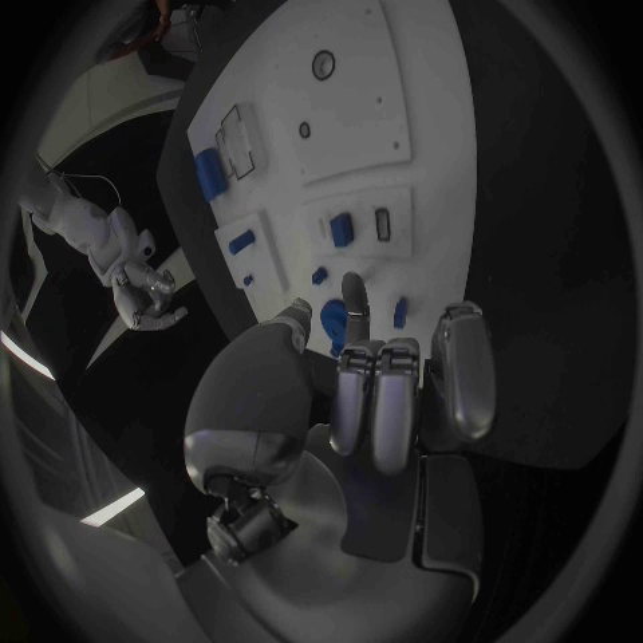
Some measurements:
Does pixel 340,316 lie beyond 5.6 inches of the camera?

Yes

what is distance of pixel 251,271 to the camera
A rough figure will do.

About 12 inches

I want to know how far pixel 405,158 is from the camera. A rough figure will do.

About 4 inches

Give me the depth of pixel 307,279. A rough figure will do.

About 10 inches

camera to pixel 382,236 distance pls
A rough figure will do.

About 6 inches

